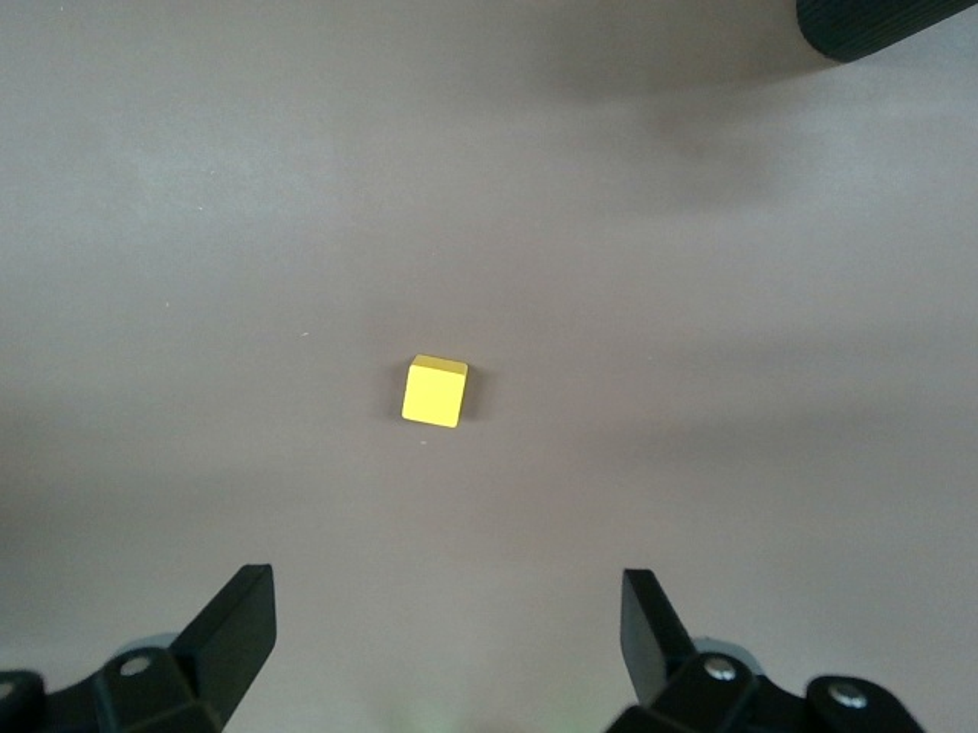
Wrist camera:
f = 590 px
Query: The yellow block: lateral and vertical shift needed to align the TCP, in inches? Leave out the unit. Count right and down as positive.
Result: -1.4, -0.3
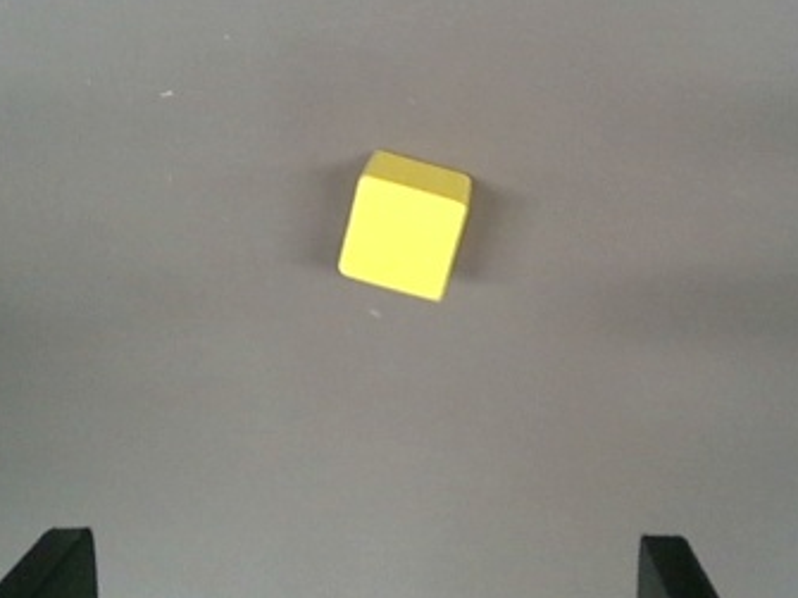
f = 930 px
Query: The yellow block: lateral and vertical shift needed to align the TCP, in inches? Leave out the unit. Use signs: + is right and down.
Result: +0.1, -1.5
